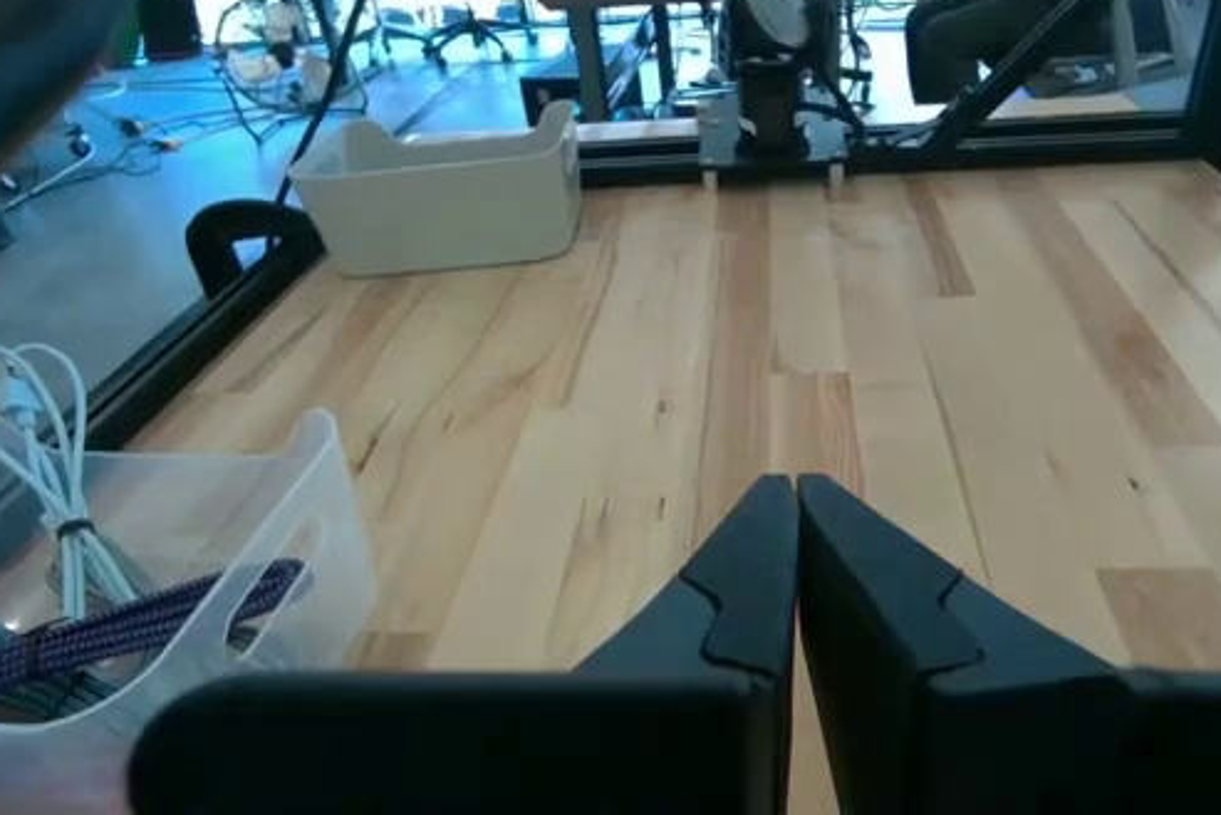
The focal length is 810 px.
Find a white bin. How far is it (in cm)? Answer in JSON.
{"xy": [429, 204], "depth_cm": 56.6}
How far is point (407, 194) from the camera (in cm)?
56.2
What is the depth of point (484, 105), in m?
3.405
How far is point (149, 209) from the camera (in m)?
3.044
